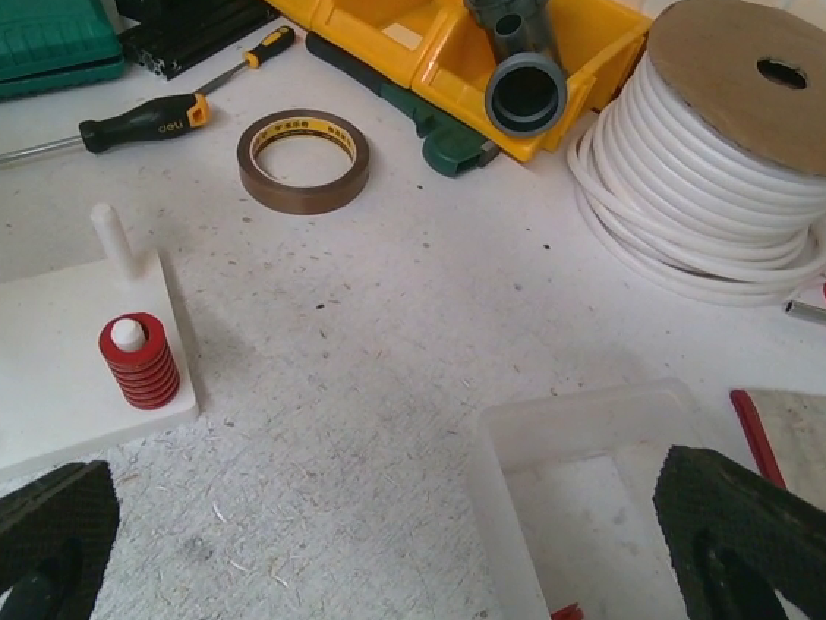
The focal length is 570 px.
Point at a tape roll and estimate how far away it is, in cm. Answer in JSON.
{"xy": [280, 197], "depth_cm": 40.1}
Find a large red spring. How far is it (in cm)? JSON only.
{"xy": [134, 343], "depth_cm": 27.0}
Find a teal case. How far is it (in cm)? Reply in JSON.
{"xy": [27, 25], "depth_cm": 44.1}
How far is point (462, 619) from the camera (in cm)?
26.8
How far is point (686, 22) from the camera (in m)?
0.379
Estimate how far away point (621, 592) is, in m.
0.281
